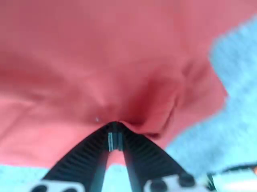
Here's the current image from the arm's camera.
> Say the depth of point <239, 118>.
The camera is 16.0 centimetres from point <239, 118>.
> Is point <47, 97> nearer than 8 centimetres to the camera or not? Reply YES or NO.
NO
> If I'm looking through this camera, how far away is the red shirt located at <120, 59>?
9.8 centimetres, roughly.
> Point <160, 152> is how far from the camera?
Close to 9.9 centimetres.
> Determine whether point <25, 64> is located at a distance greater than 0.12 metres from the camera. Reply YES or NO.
NO
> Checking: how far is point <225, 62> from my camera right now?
About 12.2 centimetres from the camera.
